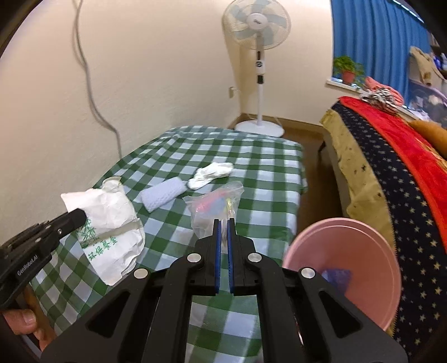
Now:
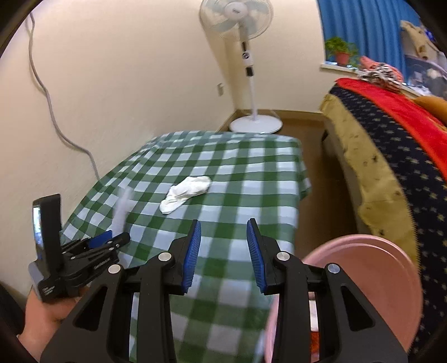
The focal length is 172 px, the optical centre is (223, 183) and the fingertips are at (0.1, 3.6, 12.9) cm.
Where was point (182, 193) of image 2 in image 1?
[210, 174]
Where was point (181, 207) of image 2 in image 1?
[207, 185]
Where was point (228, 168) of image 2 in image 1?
[245, 160]
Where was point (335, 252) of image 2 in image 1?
[320, 231]
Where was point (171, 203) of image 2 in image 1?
[199, 181]
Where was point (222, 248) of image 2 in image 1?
[245, 216]
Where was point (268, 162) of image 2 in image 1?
[278, 159]
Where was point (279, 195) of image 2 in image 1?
[287, 183]
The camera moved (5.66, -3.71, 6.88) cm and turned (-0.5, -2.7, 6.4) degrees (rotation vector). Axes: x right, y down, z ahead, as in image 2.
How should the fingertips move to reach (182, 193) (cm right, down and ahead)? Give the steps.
Same point in image 1: (210, 174)
Lens distortion: small
With the camera's turn undone = (210, 174) rotated by (0.5, 2.7, -6.4) degrees = (217, 174)
Parallax in x = 217 − 182 = 35 px
Pixels from centre = 217 − 223 = -6 px
Depth = (focal length × move right − pixels from centre × move ahead) / parallax = (172 × 5.66 − (-6) × 6.88) / 35 = (973.52 − (-41.28)) / 35 = 1014.8 / 35 = 29.0 cm
Right of the camera = (x − centre x) × depth / focal length = (182 − 223) × 29.0 / 172 = -6.9 cm
Down from the camera = (y − centre y) × depth / focal length = (193 − 183) × 29.0 / 172 = 1.7 cm
Offset = (right, down, depth) − fingertips = (-6.9, 1.7, 29.0) − (0.1, 3.6, 12.9) = (-7.0, -1.9, 16.1) cm
If I closed now, would that point be between the fingertips? no
